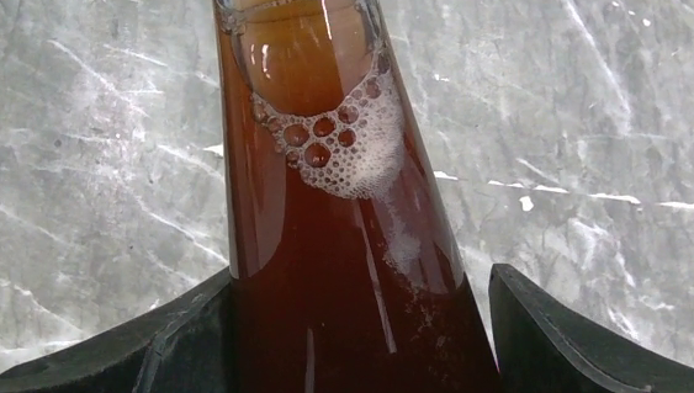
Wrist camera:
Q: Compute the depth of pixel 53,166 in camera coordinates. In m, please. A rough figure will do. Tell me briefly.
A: It's about 0.24 metres away.
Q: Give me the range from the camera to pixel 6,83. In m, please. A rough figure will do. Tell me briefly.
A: The depth is 0.24 metres.
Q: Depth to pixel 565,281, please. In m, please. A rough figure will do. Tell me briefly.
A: 0.25 metres or so.
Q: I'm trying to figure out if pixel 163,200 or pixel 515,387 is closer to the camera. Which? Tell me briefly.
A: Pixel 515,387, it seems.
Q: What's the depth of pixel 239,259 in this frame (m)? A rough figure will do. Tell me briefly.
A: It's about 0.11 metres away.
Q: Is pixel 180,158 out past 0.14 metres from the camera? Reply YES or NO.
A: YES.
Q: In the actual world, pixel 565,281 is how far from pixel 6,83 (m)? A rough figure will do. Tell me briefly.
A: The distance is about 0.27 metres.
